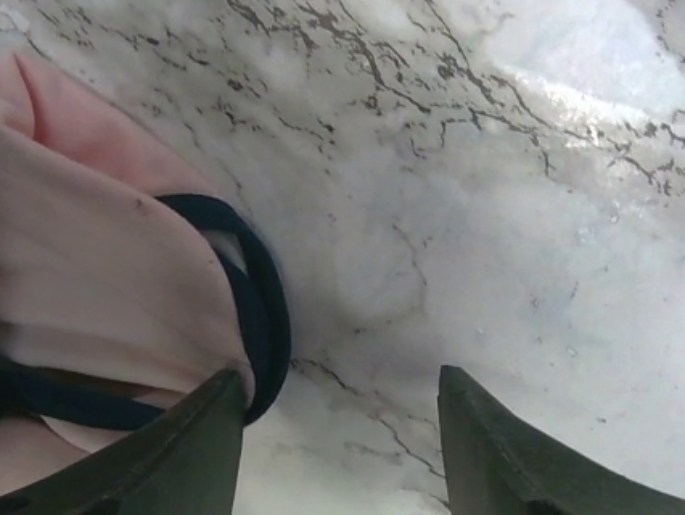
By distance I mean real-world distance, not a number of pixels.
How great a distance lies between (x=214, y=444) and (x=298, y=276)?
48 millimetres

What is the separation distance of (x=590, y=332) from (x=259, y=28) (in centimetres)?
10.1

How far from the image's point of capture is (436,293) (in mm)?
148

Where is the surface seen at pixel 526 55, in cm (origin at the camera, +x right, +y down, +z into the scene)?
(3.8, -4.1, 13.0)

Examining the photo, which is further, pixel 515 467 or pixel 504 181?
pixel 504 181

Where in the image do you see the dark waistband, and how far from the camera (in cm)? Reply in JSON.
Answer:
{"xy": [261, 313], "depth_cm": 14.8}

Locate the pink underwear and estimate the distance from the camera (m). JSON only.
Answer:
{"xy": [39, 253], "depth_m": 0.143}

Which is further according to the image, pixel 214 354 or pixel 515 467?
pixel 214 354

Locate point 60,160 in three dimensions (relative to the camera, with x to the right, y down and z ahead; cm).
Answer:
(-5.9, -2.0, 13.5)

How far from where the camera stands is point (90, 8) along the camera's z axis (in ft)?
0.45

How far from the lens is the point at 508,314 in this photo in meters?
0.15

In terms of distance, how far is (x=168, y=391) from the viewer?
152 mm

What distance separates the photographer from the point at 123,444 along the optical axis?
0.10 metres

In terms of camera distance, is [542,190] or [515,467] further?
[542,190]

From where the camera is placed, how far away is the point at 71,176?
135 millimetres

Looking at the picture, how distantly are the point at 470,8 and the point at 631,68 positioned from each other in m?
0.04

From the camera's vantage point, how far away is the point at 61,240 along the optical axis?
14.1cm

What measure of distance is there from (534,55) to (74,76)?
0.323ft

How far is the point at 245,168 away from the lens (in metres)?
0.14
